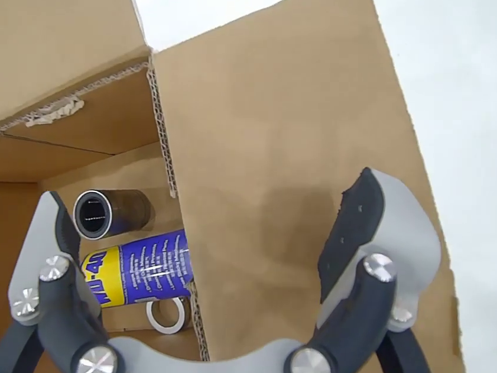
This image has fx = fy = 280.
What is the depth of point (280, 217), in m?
0.146
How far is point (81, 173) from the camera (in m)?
0.383
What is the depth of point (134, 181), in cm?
35.7
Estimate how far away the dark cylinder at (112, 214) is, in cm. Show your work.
True size: about 4.7 cm
Edge pixels: (112, 190), (113, 235)
Size in the image = sqrt((113 - 112)^2 + (235 - 190)^2) = 45 px
Distance = focal length * true size / size in the image = 280 * 4.7 / 45 = 29.2 cm
